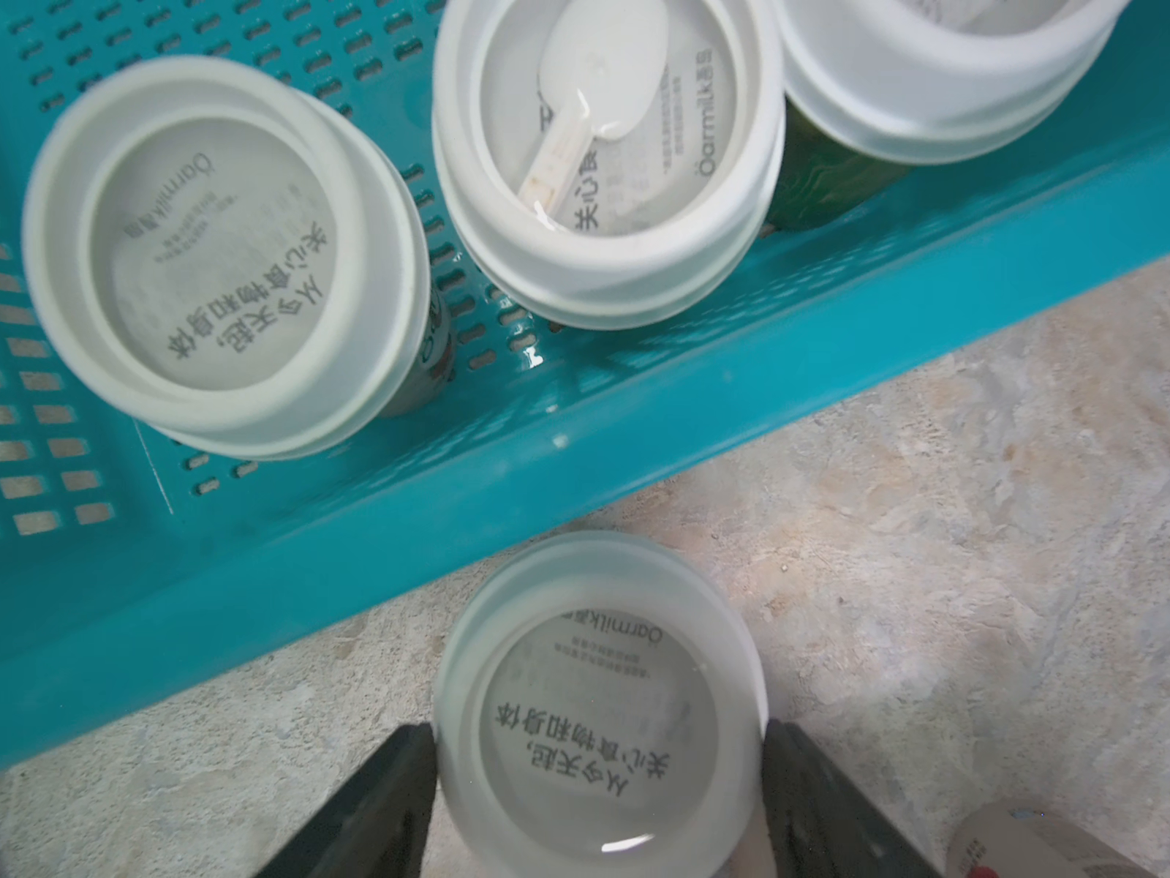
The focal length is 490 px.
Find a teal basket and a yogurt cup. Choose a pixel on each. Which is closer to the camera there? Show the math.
Teal basket: pixel (189, 532), depth ~ 16.8 cm
Yogurt cup: pixel (223, 239), depth ~ 9.3 cm
Compare the depths: 9.3 < 16.8
Closer to the camera: yogurt cup
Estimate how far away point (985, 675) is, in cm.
16.5
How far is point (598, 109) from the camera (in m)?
0.091
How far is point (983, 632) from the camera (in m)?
0.165
